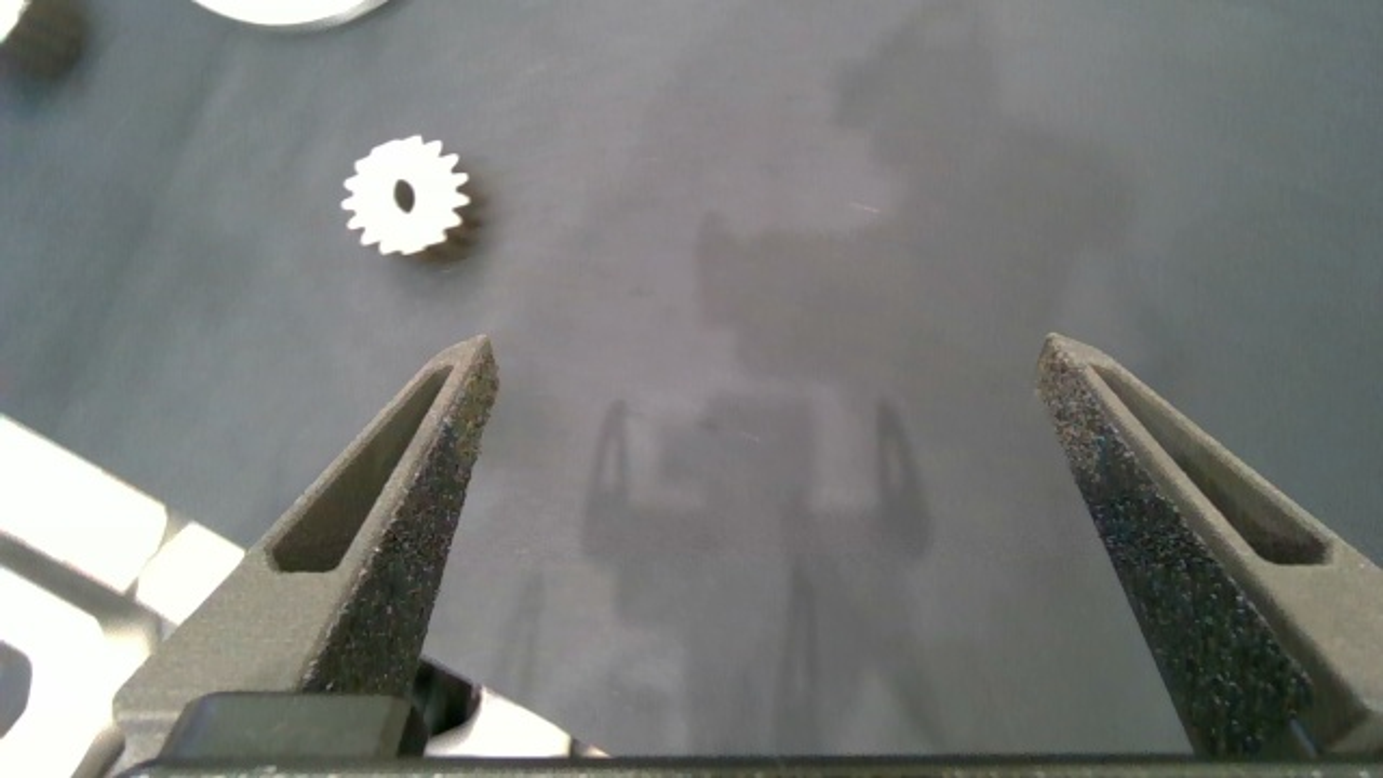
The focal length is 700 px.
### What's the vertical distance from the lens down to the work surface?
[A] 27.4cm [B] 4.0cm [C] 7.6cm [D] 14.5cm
A

